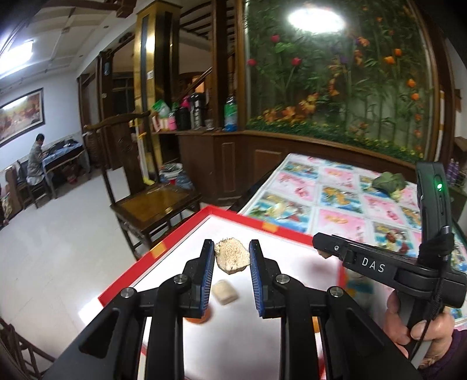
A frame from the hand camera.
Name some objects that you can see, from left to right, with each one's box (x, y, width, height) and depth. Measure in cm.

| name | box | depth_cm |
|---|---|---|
| wooden chair | [85, 111, 116, 149] | 85.4 |
| red-edged white board | [99, 206, 242, 174] | 14.8 |
| black thermos | [175, 106, 16, 24] | 155.6 |
| black thermos | [189, 92, 17, 37] | 165.9 |
| green plastic bottle | [223, 95, 15, 37] | 144.1 |

